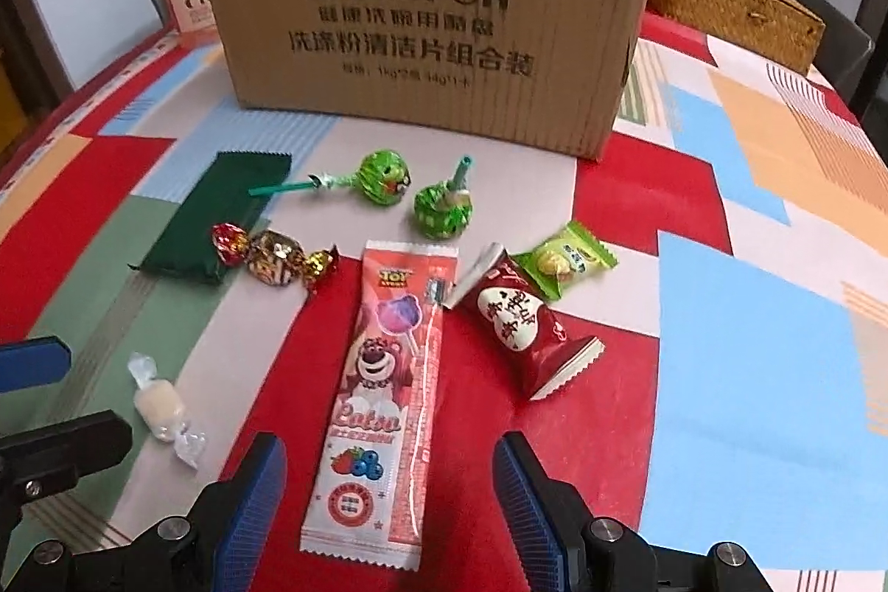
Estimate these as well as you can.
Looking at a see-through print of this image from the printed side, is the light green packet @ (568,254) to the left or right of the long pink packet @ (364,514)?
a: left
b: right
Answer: b
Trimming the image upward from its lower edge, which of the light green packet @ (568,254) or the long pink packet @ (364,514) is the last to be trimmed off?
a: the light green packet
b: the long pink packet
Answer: a
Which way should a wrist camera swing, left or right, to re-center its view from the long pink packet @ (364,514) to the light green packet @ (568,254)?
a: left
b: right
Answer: b
